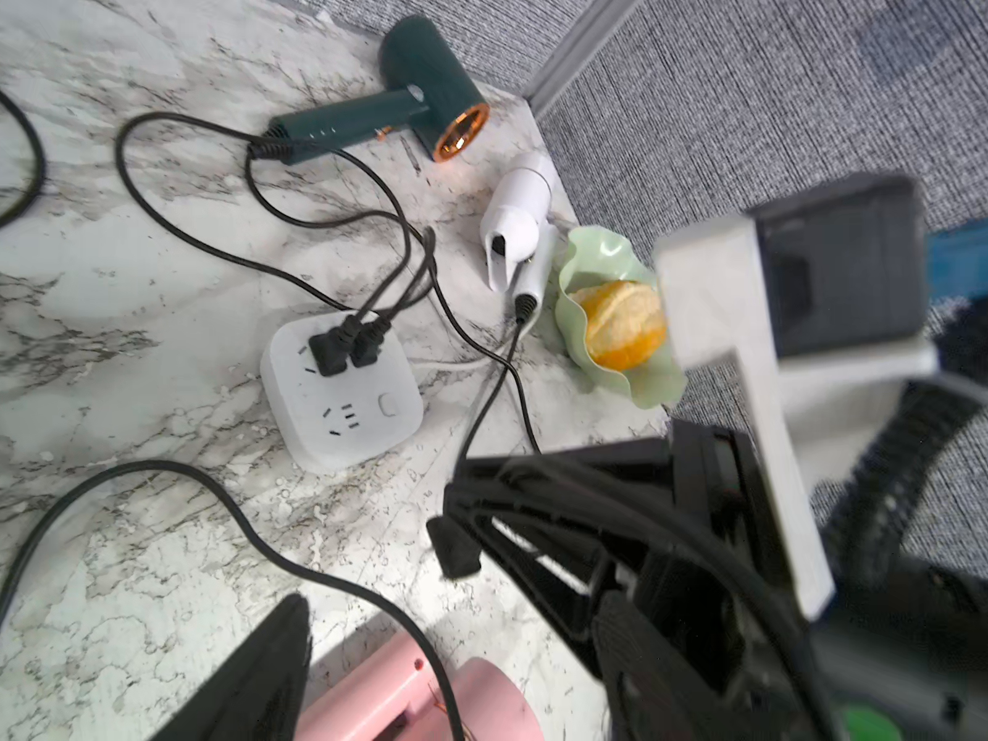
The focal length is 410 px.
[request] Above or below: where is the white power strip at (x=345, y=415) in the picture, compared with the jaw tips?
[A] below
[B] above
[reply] [B]
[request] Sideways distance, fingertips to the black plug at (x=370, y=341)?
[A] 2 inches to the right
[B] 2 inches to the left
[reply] [B]
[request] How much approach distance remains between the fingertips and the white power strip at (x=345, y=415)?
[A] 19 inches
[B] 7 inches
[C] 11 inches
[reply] [B]
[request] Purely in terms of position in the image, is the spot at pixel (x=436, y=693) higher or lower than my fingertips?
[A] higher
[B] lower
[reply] [B]
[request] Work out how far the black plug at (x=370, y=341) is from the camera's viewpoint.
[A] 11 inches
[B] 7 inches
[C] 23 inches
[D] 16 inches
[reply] [A]
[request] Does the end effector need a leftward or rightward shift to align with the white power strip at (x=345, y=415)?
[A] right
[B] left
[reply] [B]
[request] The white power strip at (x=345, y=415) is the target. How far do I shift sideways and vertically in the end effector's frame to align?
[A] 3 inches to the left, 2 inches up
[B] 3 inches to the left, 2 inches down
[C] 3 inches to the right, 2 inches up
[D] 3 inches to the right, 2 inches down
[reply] [B]
